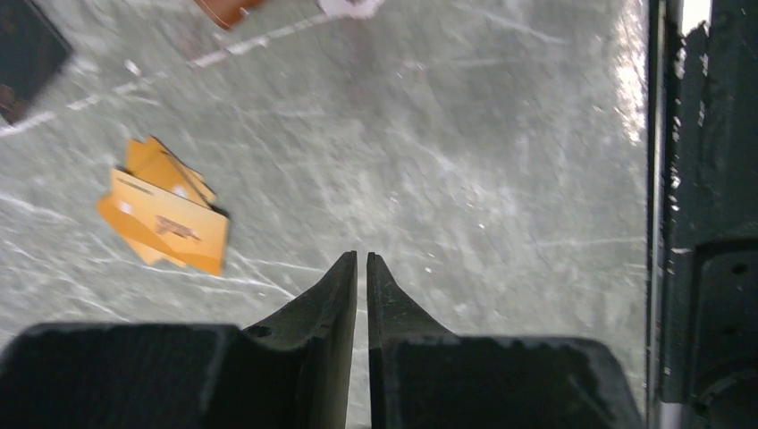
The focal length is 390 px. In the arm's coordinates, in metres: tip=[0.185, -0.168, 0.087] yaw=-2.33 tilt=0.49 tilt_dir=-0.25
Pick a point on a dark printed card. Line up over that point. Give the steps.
Dark printed card: pixel (35, 51)
Spot straight below the gripper: (402, 187)
Offset right in the image ≈ -0.220 m
Offset up in the image ≈ 0.067 m
Image right, in the arm's axes = (cos(yaw), sin(yaw)) = (cos(-2.33), sin(-2.33)) = (-0.688, -0.725)
Image up, in the arm's axes = (-sin(yaw), cos(yaw)) = (0.725, -0.688)
Move = offset right × image right + offset up × image up = -0.220 × (-0.688, -0.725) + 0.067 × (0.725, -0.688) = (0.200, 0.113) m
New position = tip + move = (0.185, -0.168) + (0.200, 0.113) = (0.385, -0.055) m
Distance to move = √(0.200² + 0.113²) = 0.230 m
Lined up to begin with (within 0.02 m)? 0.230 ≥ 0.02, so no
